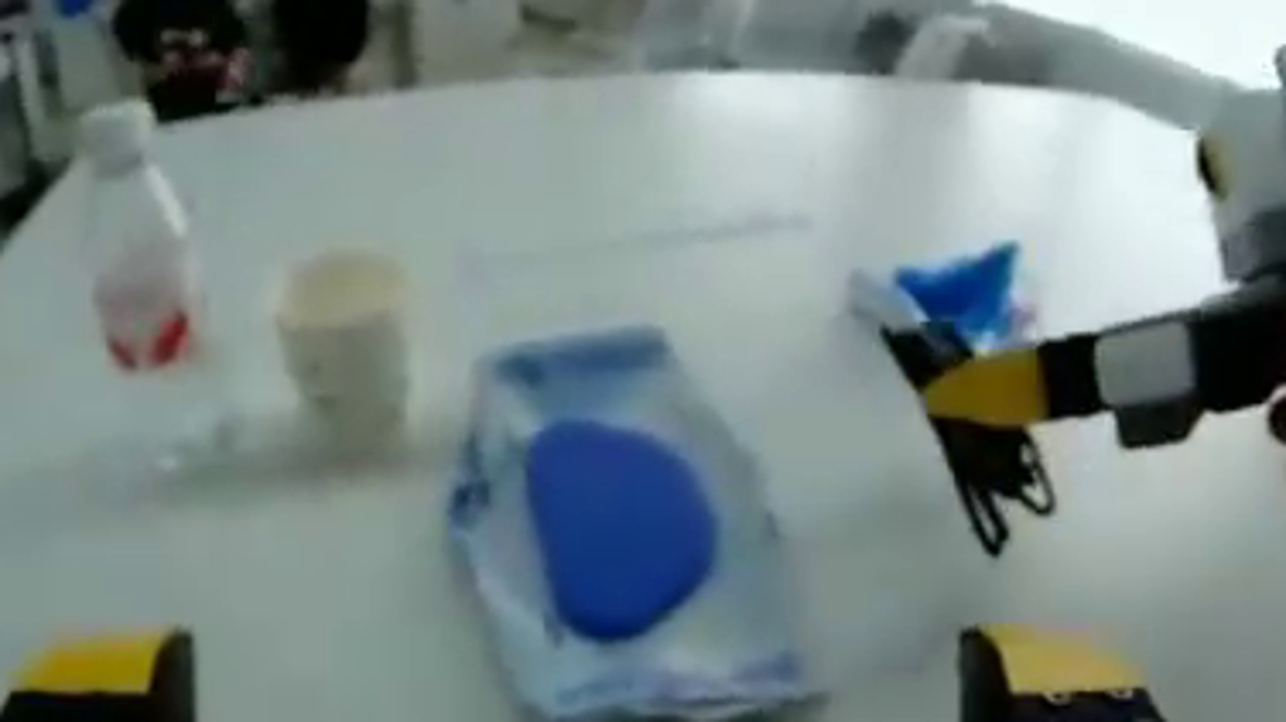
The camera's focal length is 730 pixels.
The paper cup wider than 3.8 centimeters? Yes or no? Yes
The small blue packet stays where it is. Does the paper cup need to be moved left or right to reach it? right
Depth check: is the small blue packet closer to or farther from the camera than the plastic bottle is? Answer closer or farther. farther
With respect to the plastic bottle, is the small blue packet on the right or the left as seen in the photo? right
